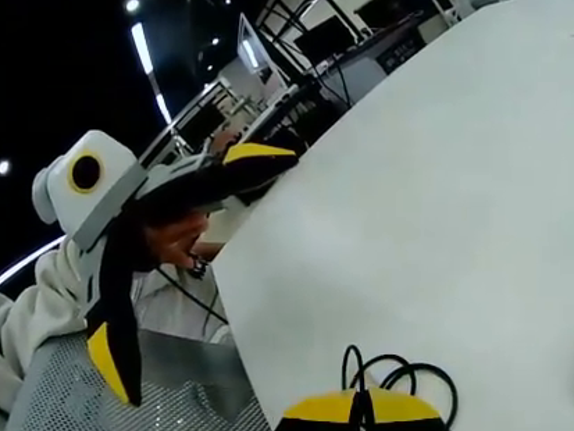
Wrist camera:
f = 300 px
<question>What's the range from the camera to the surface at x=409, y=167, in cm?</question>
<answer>26.2 centimetres</answer>
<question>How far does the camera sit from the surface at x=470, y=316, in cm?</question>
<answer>11.8 centimetres</answer>
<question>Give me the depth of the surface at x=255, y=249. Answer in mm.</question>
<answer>414 millimetres</answer>
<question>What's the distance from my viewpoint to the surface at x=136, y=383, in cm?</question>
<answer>11.3 centimetres</answer>
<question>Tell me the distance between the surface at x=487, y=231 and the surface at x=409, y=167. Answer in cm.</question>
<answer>13.0 centimetres</answer>
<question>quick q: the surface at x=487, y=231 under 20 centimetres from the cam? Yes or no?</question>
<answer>Yes</answer>
